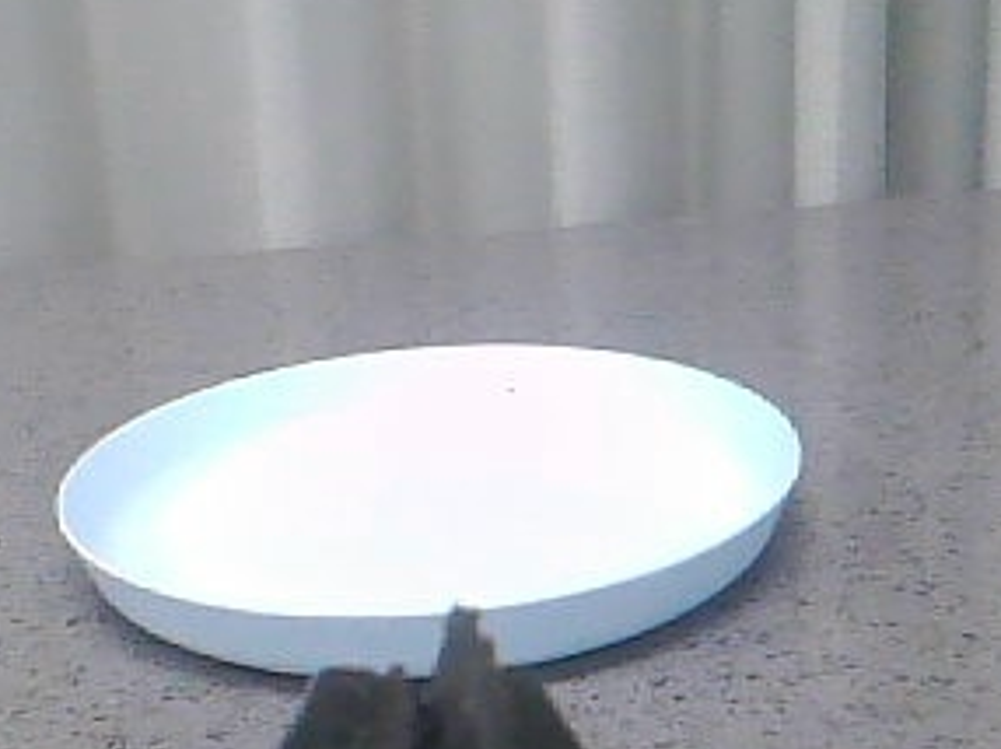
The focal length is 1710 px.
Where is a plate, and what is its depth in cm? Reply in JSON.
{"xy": [432, 491], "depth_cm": 46.7}
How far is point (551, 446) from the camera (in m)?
0.488
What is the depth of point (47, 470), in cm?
51.1
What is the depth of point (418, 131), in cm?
77.1
